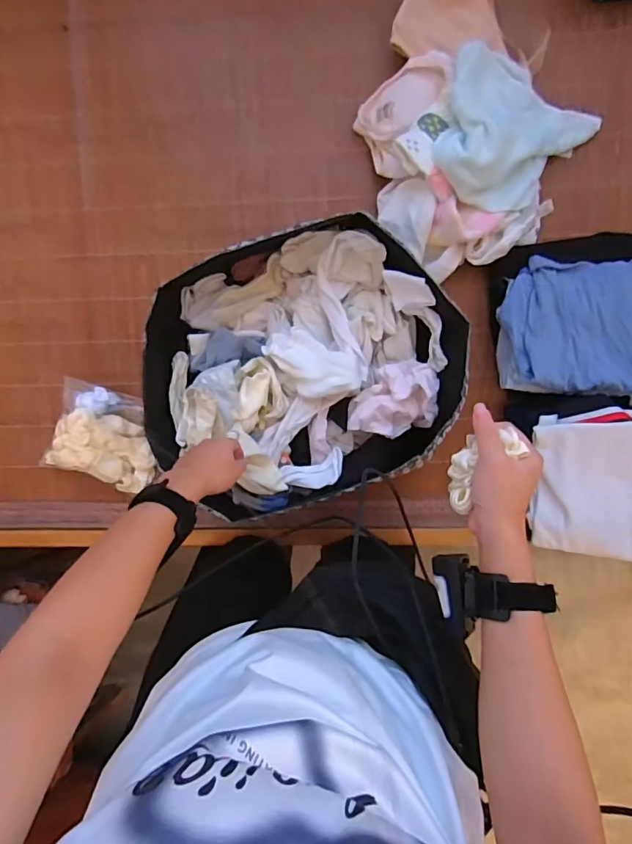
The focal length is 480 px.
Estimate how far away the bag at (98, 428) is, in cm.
80.4
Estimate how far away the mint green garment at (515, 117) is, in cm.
68.3
